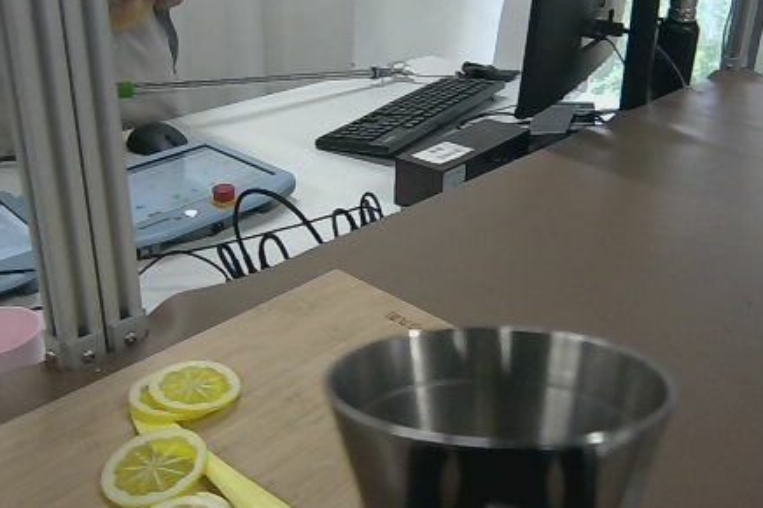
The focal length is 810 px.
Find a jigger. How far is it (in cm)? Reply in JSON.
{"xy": [499, 444], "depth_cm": 16.8}
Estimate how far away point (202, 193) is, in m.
1.06
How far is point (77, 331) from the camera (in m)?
0.57
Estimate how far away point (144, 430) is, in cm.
49.7
